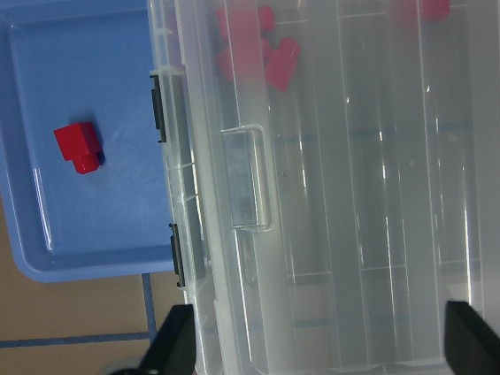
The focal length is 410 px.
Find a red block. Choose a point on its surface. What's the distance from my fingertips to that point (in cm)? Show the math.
Where the fingertips would meet: at (317, 311), depth ≈ 16.0 cm
Red block: at (80, 145), depth ≈ 46.1 cm
Ahead = object depth − fingertip depth = 46.1 − 16.0 = 30.1 cm
Right of the fingertips ≈ -24.3 cm
Down from the fingertips ≈ -7.9 cm
Distance = √(ahead² + right² + down²) = √(30.1² + (-24.3)² + (-7.9)²) = 39.5 cm
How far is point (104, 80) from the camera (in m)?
0.480
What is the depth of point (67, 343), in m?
0.521
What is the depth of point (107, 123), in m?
0.486
